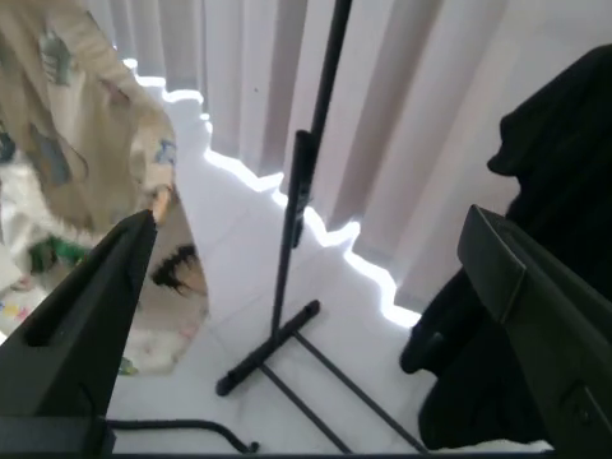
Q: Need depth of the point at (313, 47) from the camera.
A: Approximately 111.8 cm.
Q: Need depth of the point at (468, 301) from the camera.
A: Approximately 67.0 cm.
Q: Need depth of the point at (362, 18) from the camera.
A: Approximately 95.7 cm.
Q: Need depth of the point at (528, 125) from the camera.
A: Approximately 57.5 cm.
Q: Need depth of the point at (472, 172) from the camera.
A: Approximately 97.1 cm.
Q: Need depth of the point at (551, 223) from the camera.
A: Approximately 51.6 cm.
